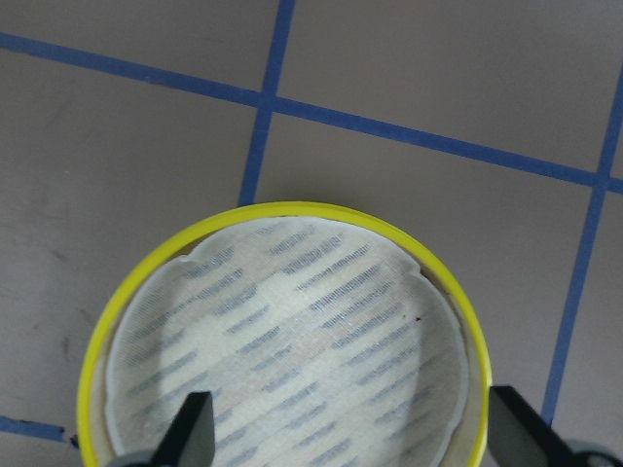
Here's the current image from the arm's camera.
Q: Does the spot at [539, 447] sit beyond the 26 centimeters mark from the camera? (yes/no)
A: No
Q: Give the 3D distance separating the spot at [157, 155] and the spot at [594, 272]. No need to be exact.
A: Somewhere around 30 centimeters.
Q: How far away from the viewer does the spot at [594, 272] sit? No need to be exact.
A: 30 centimeters from the camera.
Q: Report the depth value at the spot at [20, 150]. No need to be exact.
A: 27 centimeters or so.
